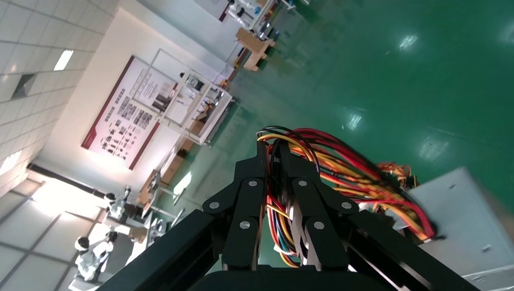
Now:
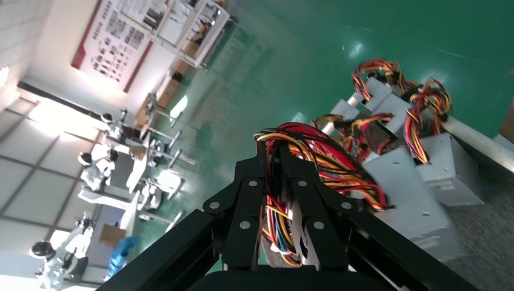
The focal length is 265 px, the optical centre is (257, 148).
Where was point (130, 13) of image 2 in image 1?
[140, 98]
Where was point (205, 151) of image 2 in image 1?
hidden
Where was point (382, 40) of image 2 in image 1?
[379, 120]
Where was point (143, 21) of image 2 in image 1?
[152, 105]
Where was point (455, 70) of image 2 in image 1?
[458, 149]
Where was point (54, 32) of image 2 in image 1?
[70, 117]
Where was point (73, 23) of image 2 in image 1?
[88, 109]
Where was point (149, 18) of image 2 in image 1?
[157, 102]
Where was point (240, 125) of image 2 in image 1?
hidden
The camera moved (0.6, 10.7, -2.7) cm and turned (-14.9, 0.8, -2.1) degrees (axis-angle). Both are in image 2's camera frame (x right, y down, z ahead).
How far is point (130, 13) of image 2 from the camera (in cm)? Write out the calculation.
Same point in image 1: (140, 98)
Lens distortion: small
Corrected for the turn = (140, 98) rotated by (14.9, -0.8, 2.1) degrees = (128, 16)
Parallax in y = 16 - 13 = 3 px, too small to triangulate
Depth by eye ≈ 618.9 cm
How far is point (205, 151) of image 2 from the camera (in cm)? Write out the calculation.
Same point in image 1: hidden, so can't triangulate
Depth by eye ≈ 443.2 cm
